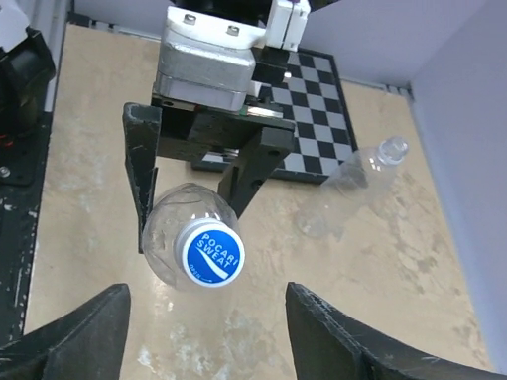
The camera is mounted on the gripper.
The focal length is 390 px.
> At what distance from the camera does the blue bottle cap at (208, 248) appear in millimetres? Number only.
171
